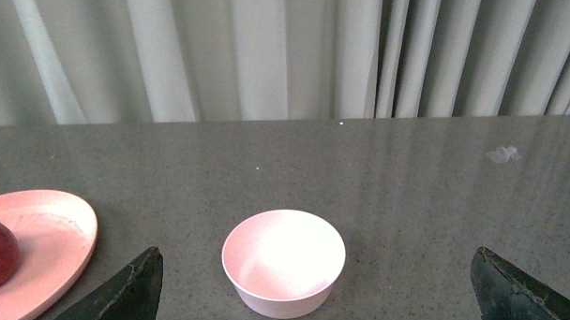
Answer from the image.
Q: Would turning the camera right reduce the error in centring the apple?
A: no
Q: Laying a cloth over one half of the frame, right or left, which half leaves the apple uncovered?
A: right
